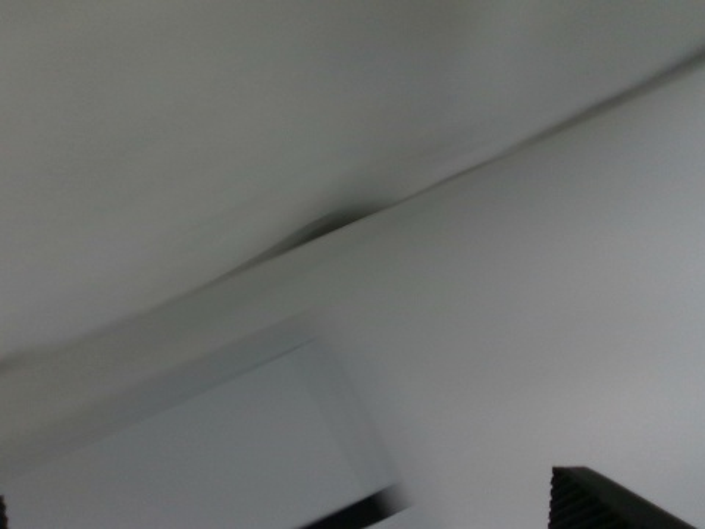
[request] distance from camera to the panel at (215, 440)?
[reply] around 12.6 in
[request] does pixel (125, 482) sit closer to the lens than pixel (626, 97) does
Reply YES or NO.
[reply] YES
[request] Could you estimate how far pixel (588, 307) is from the camera?
[reply] around 13.3 in
